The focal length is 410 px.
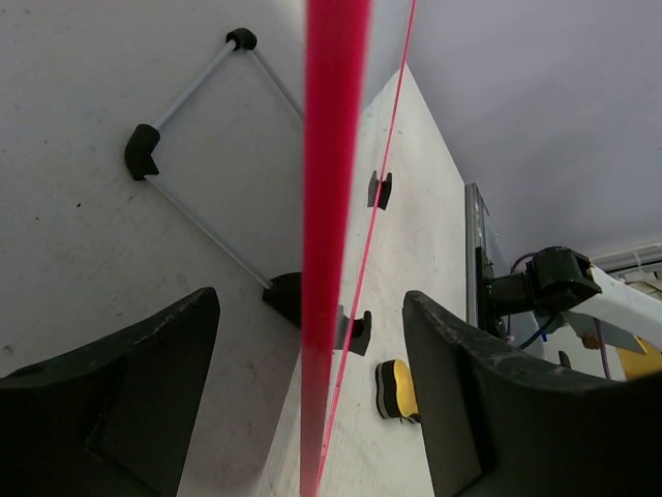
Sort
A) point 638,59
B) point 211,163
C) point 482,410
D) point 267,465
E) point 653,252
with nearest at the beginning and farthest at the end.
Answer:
1. point 482,410
2. point 267,465
3. point 211,163
4. point 638,59
5. point 653,252

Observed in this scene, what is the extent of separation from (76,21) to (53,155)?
0.221ft

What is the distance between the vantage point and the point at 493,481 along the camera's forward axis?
0.07 metres

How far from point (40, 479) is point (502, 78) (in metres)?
0.80

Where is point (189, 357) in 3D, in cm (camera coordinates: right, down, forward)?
(-3.9, 3.0, 11.7)

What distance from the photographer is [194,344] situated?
0.12 m

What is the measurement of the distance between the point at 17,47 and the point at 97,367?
0.14 metres

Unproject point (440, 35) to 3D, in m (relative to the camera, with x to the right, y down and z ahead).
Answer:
(0.195, -0.361, 0.672)

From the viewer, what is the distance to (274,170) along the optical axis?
0.868 ft

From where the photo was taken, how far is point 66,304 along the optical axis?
13.8 cm

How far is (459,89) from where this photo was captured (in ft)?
2.37

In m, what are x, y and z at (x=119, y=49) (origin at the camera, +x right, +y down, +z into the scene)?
(-0.094, -0.094, 0.186)

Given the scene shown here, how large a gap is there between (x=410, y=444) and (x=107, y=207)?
27.6 cm

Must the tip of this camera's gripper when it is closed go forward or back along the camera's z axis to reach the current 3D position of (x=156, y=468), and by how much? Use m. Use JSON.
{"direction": "back", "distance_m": 0.054}

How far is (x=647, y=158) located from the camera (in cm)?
73.6

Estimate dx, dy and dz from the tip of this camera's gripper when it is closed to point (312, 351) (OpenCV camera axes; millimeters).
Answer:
(3, 4, -65)

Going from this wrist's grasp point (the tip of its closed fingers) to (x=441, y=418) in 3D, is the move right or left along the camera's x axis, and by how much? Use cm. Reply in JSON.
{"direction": "right", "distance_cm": 3.4}

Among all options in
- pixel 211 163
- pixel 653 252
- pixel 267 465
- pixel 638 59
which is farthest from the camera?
pixel 653 252

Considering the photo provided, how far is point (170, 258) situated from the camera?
17.8cm

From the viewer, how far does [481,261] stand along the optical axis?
667 mm

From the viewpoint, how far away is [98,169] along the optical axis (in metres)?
0.16

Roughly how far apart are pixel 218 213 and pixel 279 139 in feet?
0.30

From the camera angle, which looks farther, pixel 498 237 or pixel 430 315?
pixel 498 237

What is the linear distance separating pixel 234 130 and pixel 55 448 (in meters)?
0.21

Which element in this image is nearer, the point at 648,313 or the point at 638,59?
the point at 648,313

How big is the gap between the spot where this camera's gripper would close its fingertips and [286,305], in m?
0.08

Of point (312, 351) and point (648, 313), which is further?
point (648, 313)
